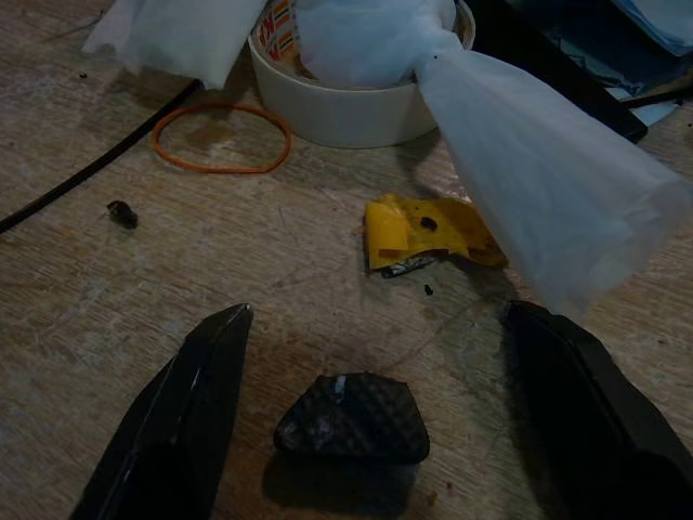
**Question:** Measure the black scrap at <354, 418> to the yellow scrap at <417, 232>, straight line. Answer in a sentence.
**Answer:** Measured in 3D, the distance from the black scrap at <354, 418> to the yellow scrap at <417, 232> is 5.3 cm.

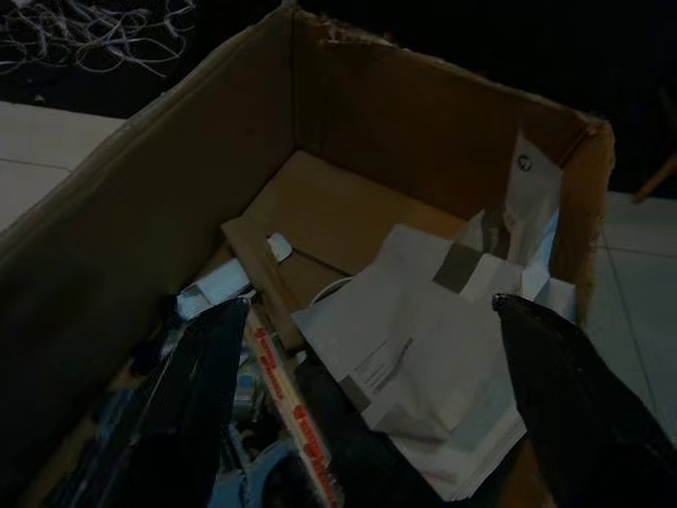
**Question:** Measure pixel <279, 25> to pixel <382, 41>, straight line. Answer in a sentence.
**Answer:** Measured in 3D, the distance from pixel <279, 25> to pixel <382, 41> is 9.6 cm.

